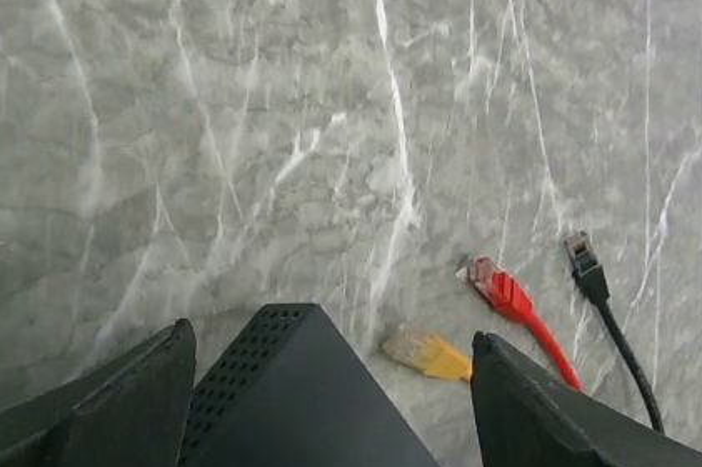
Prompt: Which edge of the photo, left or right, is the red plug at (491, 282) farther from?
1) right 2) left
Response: 2) left

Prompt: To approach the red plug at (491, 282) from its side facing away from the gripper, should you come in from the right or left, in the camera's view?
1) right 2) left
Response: 1) right

